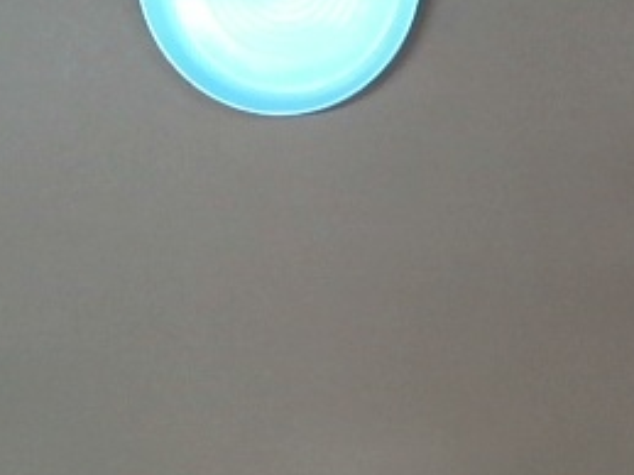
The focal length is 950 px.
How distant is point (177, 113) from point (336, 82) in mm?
113

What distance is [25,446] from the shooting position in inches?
28.32

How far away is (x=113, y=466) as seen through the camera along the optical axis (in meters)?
0.71

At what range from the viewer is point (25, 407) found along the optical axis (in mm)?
713

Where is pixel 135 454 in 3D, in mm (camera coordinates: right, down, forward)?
(-126, 154, 705)

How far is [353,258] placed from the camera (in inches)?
25.56

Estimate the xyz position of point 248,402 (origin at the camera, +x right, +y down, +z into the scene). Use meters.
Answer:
(-0.046, 0.115, 0.682)

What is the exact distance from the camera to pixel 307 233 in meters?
0.65

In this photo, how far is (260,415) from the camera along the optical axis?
682 mm

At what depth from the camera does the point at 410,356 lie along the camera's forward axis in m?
0.66

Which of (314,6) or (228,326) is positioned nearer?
(314,6)

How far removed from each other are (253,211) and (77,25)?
17.1 cm

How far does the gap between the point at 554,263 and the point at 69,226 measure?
0.33 metres

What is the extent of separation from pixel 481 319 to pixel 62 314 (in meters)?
0.29

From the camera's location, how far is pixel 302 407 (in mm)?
676

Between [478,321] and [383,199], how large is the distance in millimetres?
106

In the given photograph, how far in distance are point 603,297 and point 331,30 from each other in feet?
0.83

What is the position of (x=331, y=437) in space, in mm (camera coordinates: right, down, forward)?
(12, 139, 676)

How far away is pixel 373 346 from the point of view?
65.8 centimetres
